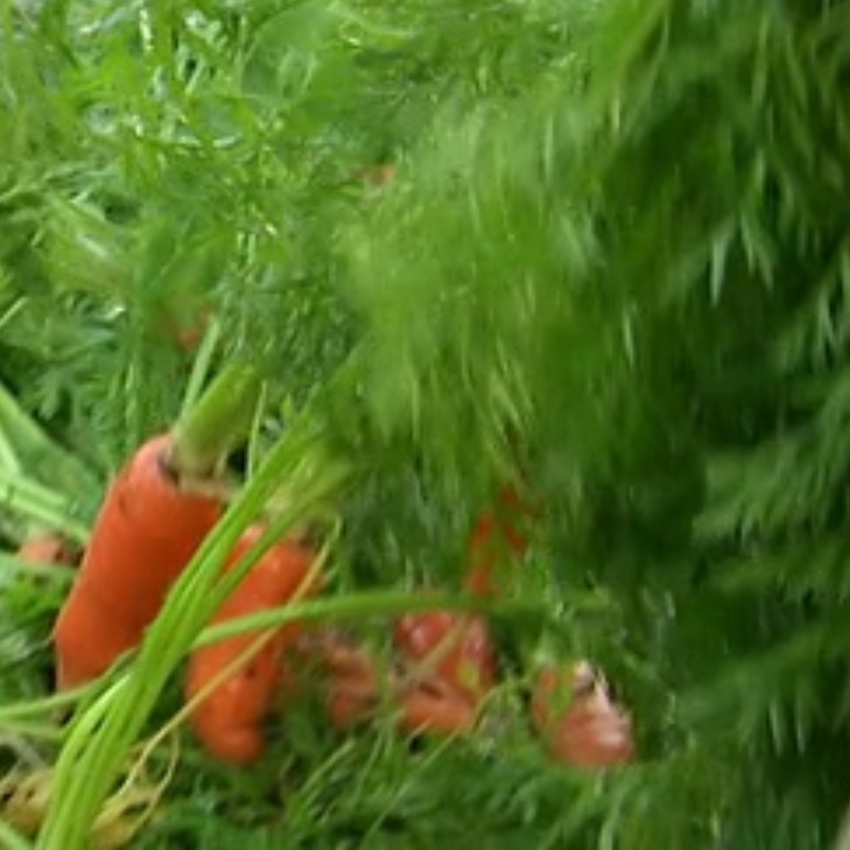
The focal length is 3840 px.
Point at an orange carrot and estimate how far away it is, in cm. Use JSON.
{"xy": [148, 533], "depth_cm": 136.3}
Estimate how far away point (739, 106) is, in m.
0.926
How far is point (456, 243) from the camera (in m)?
1.021
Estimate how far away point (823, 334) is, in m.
0.925
